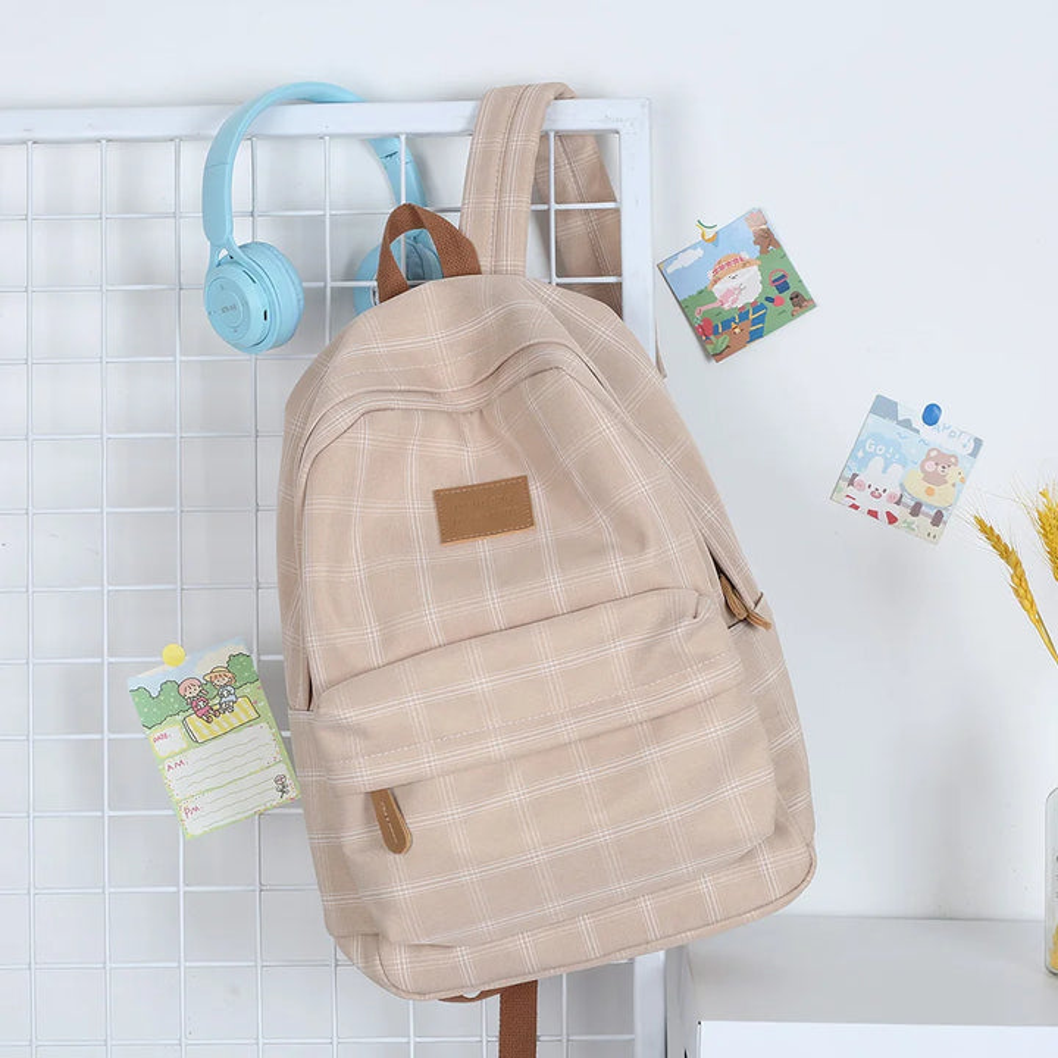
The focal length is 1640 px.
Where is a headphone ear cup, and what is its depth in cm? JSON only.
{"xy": [254, 299], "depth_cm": 95.6}
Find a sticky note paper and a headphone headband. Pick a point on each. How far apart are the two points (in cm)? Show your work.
Sticky note paper: at (213, 738), depth ≈ 101.7 cm
Headphone headband: at (238, 131), depth ≈ 96.8 cm
Difference across the image ≈ 36.5 cm
Depth difference = 101.7 - 96.8 = 4.9 cm
Distance = sqrt(difference across the image^2 + depth difference^2) = sqrt(36.5^2 + 4.9^2) = 36.8 cm
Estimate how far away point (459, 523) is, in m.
0.90
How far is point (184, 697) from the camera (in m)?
1.02
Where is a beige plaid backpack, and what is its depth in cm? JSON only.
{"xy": [522, 620], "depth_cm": 88.8}
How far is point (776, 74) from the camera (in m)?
1.05
